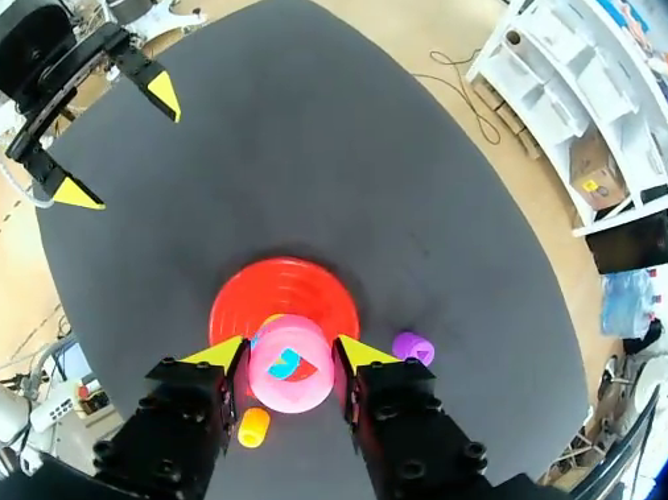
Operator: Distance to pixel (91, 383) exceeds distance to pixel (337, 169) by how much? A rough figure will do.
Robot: Around 0.26 m.
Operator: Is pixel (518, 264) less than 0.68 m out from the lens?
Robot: Yes.
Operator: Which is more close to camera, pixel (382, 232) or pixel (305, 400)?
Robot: Pixel (305, 400).
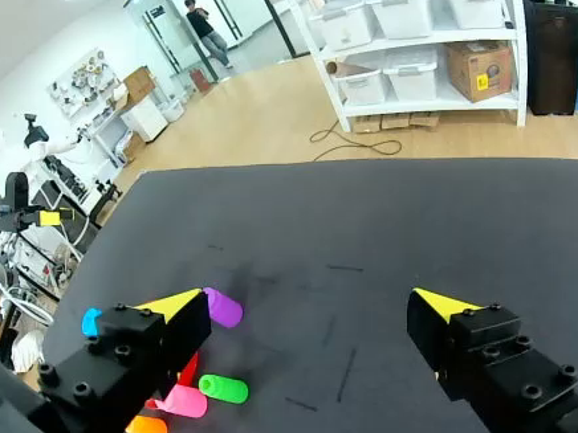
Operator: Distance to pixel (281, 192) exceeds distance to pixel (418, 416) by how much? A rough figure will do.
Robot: Around 0.26 m.
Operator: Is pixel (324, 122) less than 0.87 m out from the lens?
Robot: No.
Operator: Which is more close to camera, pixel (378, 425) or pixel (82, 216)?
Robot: Pixel (378, 425).
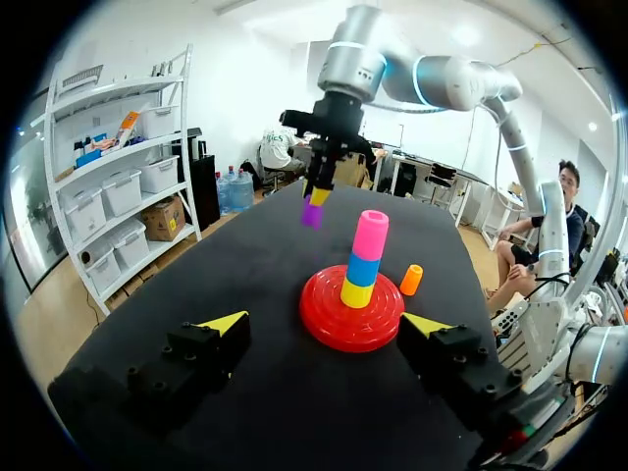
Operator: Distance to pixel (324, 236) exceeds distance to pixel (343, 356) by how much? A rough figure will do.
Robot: Around 0.26 m.
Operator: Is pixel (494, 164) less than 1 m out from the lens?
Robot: No.
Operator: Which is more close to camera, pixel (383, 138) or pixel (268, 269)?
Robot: Pixel (268, 269).
